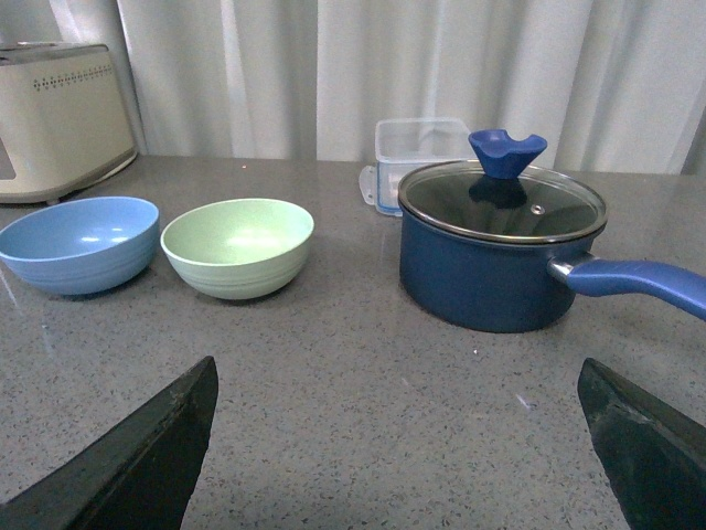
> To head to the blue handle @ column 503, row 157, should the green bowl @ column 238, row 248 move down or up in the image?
up
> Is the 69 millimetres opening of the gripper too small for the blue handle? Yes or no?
No.
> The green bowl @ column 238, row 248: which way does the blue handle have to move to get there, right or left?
left
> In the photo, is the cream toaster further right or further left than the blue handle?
left
